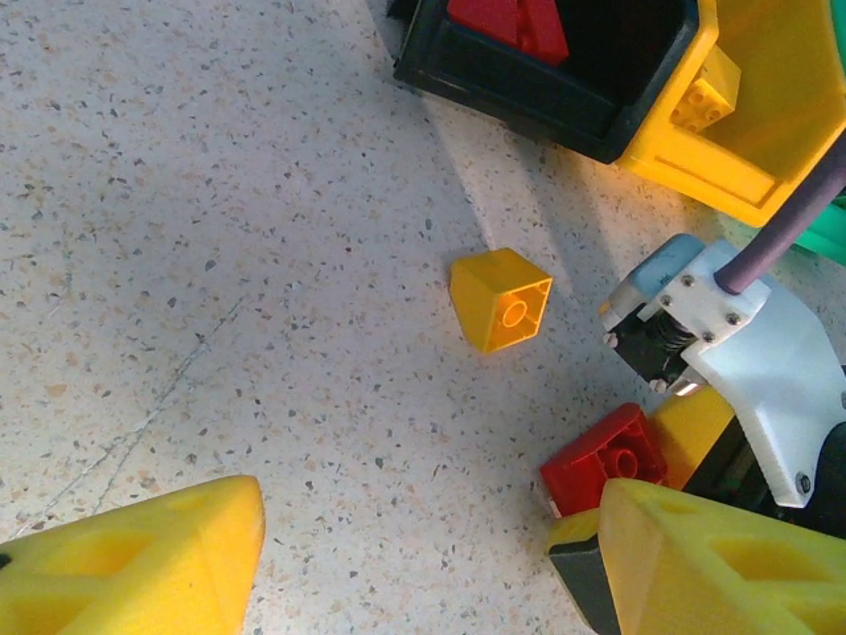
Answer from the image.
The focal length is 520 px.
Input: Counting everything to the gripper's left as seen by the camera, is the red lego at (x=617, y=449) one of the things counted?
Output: No.
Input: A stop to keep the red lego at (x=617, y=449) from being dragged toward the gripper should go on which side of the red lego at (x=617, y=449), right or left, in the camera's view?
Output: Left.
